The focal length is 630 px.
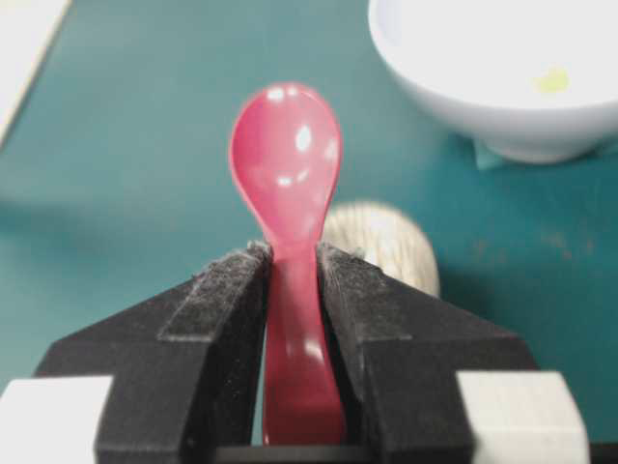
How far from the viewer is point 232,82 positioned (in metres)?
0.387

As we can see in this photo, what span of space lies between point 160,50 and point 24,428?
397 mm

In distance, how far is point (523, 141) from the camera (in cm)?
24.7

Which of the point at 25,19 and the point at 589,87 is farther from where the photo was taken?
the point at 25,19

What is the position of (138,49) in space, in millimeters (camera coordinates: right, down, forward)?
(-117, -134, 440)

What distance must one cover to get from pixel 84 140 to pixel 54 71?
0.324 feet

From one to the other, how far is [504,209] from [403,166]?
55 mm

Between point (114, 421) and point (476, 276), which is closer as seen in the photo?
point (114, 421)

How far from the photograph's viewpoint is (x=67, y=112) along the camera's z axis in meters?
0.408

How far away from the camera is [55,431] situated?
0.071m

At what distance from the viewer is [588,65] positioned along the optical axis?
308 millimetres

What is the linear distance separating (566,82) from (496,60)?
0.037 m

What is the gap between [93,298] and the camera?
0.300 metres

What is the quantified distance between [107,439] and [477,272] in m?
0.211

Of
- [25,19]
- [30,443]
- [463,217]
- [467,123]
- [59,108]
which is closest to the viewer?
[30,443]

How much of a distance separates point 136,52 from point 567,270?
323 millimetres

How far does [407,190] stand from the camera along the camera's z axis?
296 millimetres

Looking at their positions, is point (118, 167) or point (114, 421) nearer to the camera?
point (114, 421)

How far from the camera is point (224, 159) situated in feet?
1.120

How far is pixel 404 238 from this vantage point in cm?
24.7

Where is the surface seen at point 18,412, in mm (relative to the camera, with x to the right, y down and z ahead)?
(-34, 20, 74)

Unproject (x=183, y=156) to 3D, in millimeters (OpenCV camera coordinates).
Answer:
(-68, -48, 352)

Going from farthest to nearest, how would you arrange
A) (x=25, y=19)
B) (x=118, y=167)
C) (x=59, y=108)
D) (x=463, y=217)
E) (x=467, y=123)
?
(x=25, y=19)
(x=59, y=108)
(x=118, y=167)
(x=463, y=217)
(x=467, y=123)
